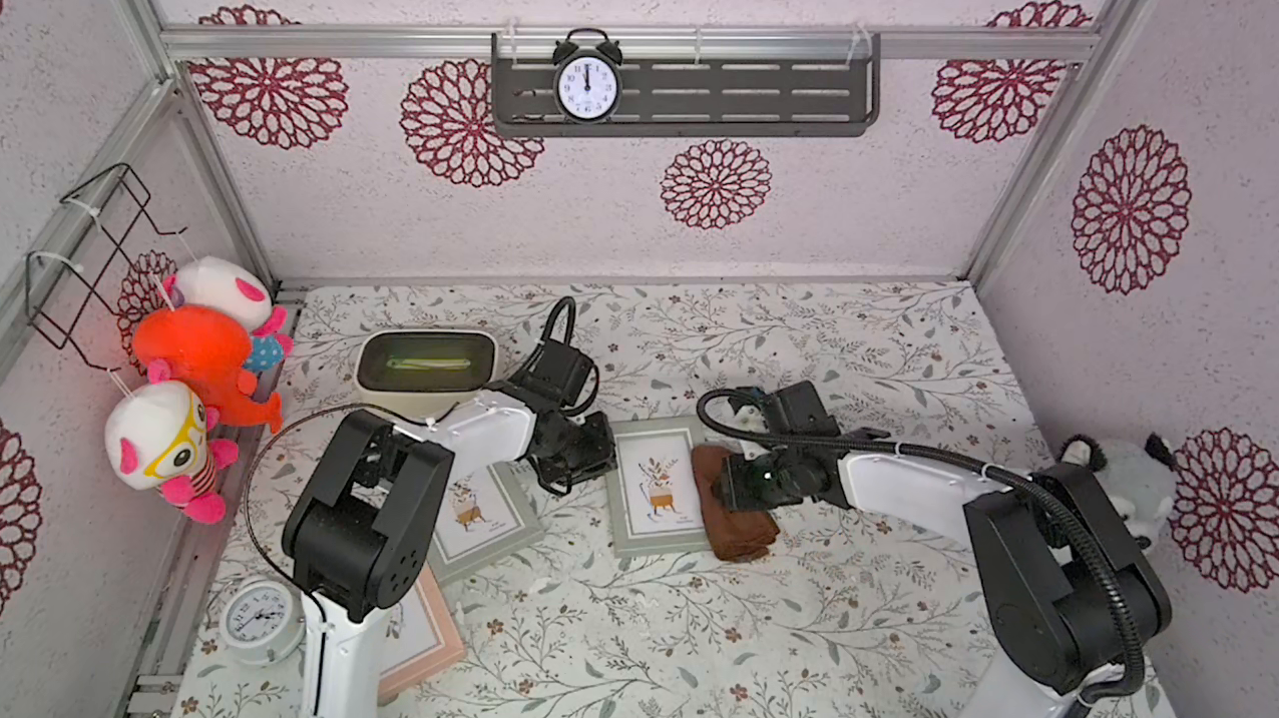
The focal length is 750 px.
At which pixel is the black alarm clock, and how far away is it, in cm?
(586, 82), 91.3 cm
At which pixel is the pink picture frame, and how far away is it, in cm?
(422, 639), 86.2 cm
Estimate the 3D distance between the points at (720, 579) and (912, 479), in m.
0.371
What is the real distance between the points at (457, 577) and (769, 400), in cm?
43.2
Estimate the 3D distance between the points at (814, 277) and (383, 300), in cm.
72.1
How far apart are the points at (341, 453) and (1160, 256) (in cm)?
94.5
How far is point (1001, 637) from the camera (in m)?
0.526
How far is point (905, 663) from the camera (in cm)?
85.6
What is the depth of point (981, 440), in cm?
104.9
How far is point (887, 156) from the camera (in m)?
1.109
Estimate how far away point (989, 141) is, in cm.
108.4
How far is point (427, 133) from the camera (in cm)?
107.2
